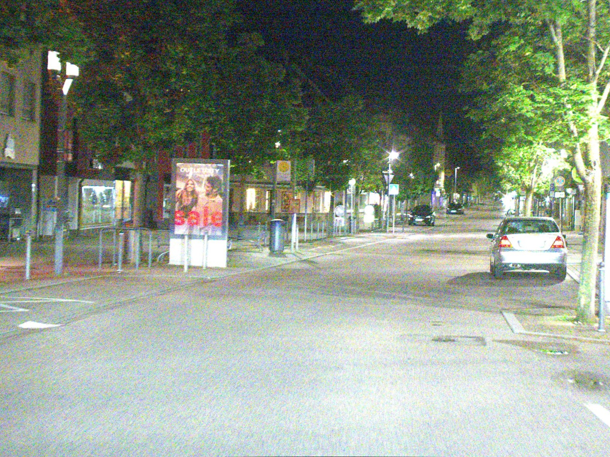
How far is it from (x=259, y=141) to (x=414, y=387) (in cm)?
3297

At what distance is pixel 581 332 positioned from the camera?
55.0ft

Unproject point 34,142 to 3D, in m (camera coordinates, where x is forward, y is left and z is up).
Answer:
(44.37, 9.16, 2.90)

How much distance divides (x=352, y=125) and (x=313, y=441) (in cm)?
5520

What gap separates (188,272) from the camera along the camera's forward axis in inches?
1136

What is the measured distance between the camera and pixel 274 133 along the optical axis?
4257cm

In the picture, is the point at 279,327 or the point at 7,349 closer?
the point at 7,349

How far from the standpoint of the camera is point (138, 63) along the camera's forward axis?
98.8 feet

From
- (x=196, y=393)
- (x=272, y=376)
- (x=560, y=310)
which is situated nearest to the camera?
(x=196, y=393)

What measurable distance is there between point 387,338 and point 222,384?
4.64 metres

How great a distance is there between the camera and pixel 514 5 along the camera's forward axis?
57.7 ft

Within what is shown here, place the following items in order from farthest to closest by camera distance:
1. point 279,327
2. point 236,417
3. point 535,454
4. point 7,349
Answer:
1. point 279,327
2. point 7,349
3. point 236,417
4. point 535,454

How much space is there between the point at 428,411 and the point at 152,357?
3988 mm

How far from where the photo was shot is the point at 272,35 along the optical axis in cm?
4397

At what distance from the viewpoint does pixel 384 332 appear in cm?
1647

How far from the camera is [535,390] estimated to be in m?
11.4

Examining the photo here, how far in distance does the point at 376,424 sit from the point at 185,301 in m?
12.0

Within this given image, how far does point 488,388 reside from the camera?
11426 mm

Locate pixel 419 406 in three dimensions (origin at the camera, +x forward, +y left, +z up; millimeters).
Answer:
(10398, -913, -1408)

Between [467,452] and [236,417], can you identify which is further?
[236,417]

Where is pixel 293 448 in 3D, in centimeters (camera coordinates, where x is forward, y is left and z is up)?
(832, 7, -139)

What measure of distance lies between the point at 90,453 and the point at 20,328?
26.3ft

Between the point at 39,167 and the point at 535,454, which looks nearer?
the point at 535,454
